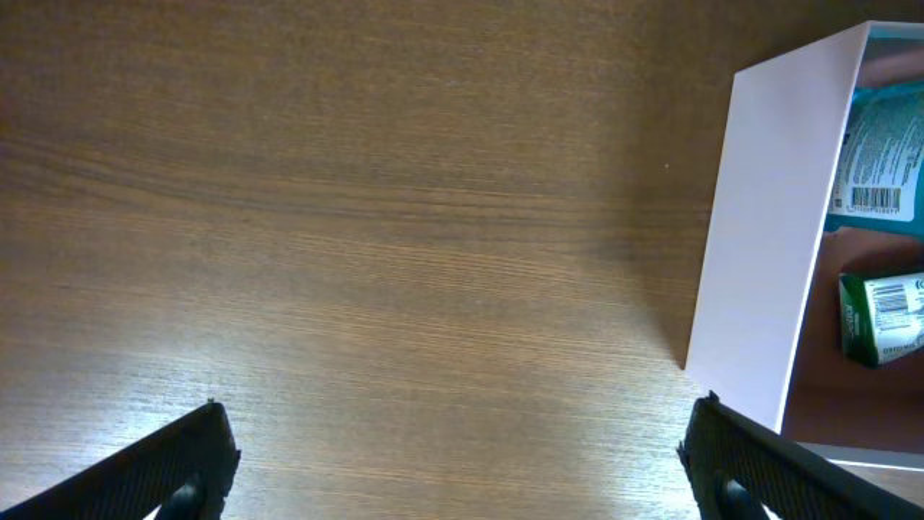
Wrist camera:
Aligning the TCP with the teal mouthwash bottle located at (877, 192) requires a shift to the right.
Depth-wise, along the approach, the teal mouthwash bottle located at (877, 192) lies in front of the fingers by 0.13 m.
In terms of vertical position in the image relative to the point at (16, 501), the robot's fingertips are further up.
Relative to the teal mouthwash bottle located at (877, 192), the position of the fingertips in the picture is lower.
